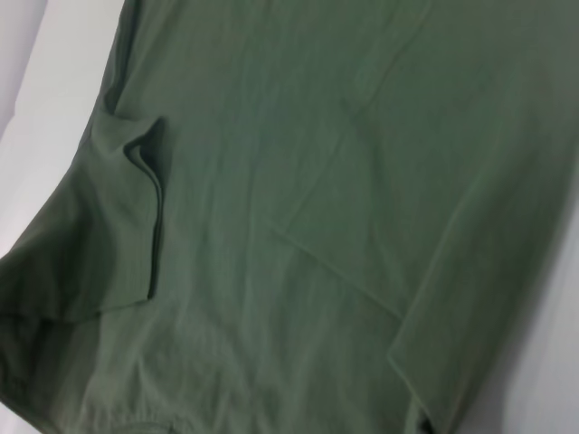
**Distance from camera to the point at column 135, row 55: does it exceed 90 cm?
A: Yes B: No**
B: No

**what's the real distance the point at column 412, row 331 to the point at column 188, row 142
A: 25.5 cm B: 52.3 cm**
A: 25.5 cm

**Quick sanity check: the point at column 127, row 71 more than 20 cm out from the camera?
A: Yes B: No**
A: Yes

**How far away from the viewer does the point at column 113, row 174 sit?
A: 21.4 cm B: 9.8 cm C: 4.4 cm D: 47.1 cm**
D: 47.1 cm

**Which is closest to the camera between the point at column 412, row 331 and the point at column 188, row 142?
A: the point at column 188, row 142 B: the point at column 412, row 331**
B: the point at column 412, row 331

